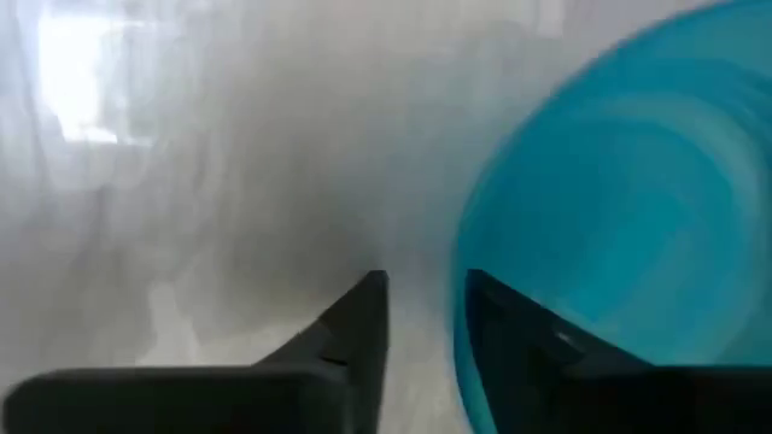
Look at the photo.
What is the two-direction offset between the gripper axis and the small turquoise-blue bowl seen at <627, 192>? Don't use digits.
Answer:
six centimetres to the right / two centimetres up
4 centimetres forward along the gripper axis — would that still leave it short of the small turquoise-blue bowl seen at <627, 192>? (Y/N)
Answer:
N
